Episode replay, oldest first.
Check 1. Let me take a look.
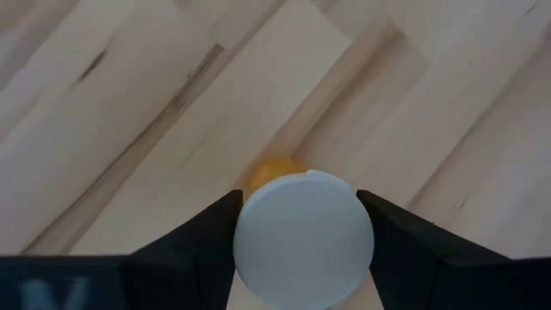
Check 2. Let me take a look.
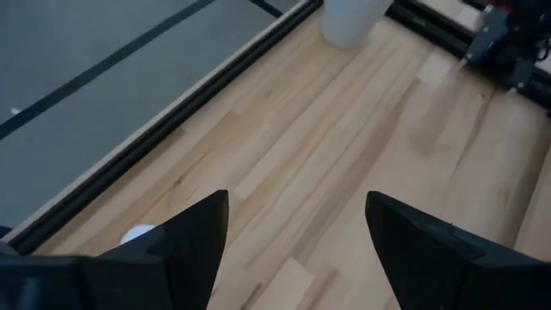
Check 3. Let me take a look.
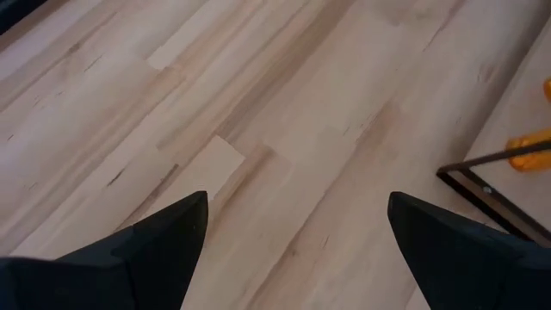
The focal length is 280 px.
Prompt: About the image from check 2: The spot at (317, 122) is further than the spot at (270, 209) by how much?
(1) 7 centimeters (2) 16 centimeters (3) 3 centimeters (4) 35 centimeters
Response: (1) 7 centimeters

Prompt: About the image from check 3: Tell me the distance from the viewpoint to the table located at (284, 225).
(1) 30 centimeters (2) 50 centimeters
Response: (1) 30 centimeters

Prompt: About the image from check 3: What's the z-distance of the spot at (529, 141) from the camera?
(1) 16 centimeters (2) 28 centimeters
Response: (2) 28 centimeters

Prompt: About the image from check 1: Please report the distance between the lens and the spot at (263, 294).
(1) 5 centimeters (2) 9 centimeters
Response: (2) 9 centimeters

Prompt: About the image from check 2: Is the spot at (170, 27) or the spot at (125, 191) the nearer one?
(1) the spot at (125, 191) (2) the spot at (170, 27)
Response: (1) the spot at (125, 191)

